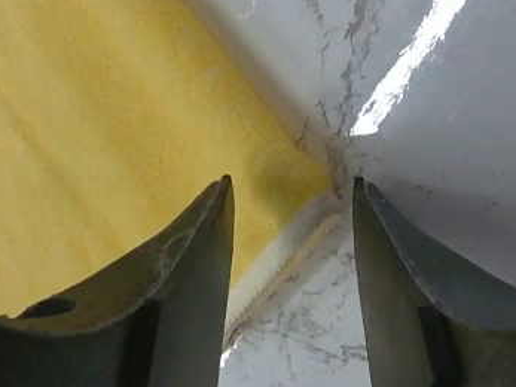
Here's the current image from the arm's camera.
**Question:** Left or right of the claw is the yellow towel at pixel x=61, y=104?
**Answer:** left

**Question:** how far do I still have to push forward to be even with the yellow towel at pixel x=61, y=104
**Answer:** 6.3cm

